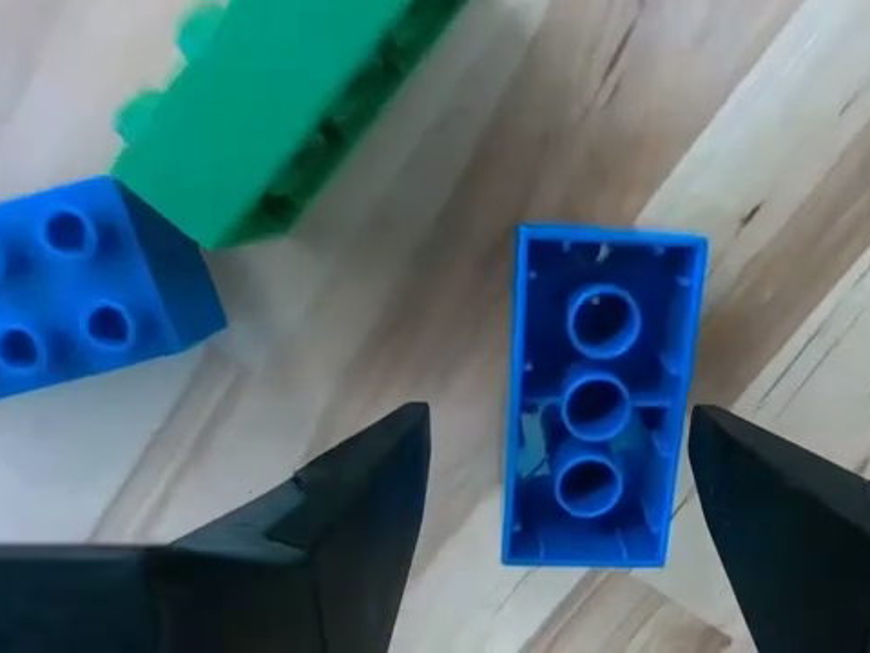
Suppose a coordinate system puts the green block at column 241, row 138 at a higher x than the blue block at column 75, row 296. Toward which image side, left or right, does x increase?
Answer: right
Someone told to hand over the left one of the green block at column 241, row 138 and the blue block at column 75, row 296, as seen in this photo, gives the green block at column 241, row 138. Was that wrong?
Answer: yes
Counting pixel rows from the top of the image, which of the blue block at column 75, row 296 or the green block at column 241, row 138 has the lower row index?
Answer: the green block
